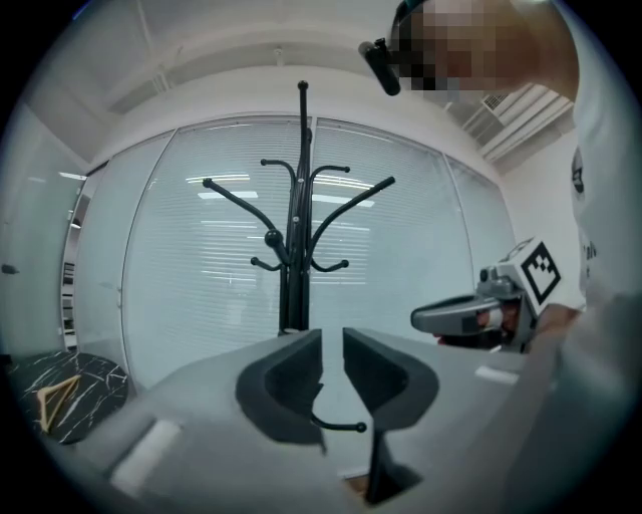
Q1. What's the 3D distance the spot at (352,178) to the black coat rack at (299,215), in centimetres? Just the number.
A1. 66.7

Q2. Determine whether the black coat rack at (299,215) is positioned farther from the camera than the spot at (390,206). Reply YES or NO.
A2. NO

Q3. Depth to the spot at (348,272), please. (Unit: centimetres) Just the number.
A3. 70.2

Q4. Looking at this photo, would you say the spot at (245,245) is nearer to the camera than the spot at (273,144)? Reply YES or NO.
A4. YES

